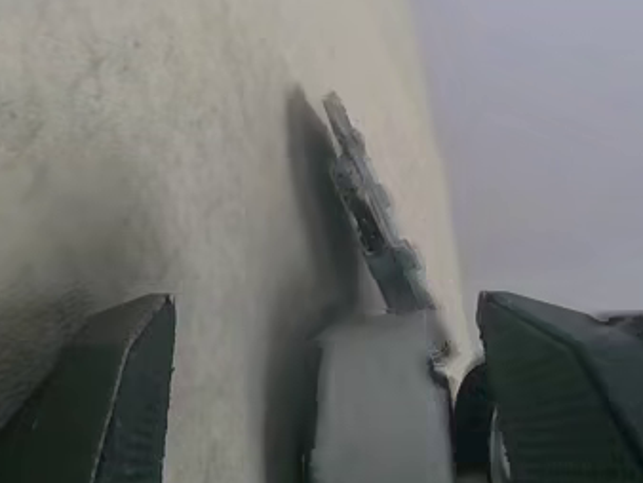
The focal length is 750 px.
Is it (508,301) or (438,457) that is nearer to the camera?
(508,301)

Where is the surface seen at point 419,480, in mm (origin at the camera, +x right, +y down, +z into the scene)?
(17, 43, 137)

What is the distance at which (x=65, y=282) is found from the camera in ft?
0.300

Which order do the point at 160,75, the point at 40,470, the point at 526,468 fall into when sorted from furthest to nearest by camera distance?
1. the point at 160,75
2. the point at 526,468
3. the point at 40,470

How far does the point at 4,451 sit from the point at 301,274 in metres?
0.124

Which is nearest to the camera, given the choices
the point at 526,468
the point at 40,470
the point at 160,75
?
the point at 40,470

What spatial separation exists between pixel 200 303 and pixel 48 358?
0.046 meters

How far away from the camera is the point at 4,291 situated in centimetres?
8.0

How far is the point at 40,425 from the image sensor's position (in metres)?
0.071

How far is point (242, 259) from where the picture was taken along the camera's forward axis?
0.152m

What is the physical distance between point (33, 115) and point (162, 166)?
3.5 centimetres

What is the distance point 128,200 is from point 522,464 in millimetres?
66

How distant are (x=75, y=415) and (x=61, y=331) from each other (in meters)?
0.019

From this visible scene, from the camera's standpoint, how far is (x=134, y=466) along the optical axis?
0.255ft

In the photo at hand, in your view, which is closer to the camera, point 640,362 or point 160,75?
point 640,362

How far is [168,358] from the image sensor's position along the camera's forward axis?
10.3 centimetres

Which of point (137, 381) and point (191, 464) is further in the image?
point (191, 464)

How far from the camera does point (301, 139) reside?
21.3cm

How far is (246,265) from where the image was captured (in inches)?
6.04

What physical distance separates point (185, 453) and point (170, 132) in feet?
0.180

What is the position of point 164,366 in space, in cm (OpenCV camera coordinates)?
(-2.1, 1.7, 10.0)

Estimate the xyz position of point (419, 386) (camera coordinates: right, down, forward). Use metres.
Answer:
(0.019, 0.029, 0.150)

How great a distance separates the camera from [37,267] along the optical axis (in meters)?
0.086
